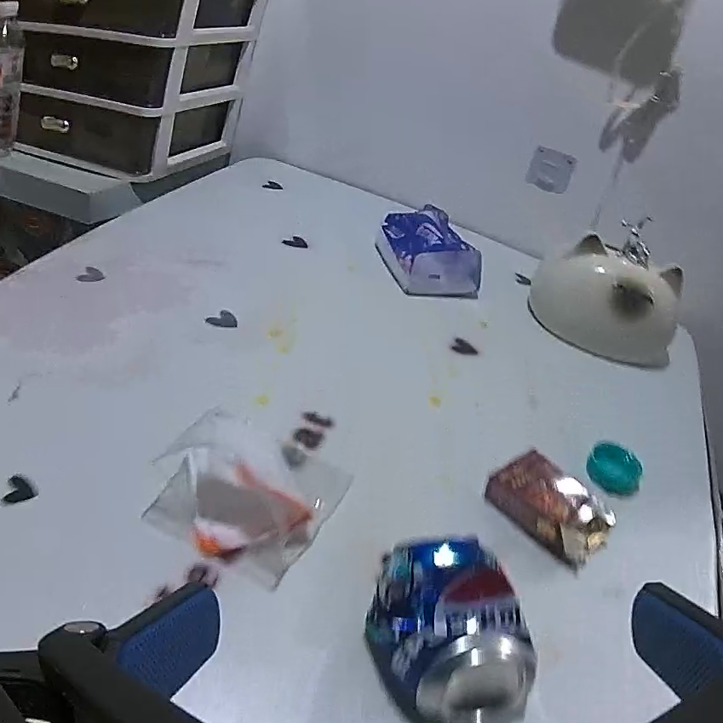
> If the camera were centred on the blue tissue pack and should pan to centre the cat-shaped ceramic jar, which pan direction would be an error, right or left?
Left.
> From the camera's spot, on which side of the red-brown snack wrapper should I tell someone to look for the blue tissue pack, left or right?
Left.
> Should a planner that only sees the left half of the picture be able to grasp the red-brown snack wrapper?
No.
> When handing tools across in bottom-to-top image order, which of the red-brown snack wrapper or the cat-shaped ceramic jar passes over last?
The cat-shaped ceramic jar.
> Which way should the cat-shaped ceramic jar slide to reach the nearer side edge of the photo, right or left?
Right.
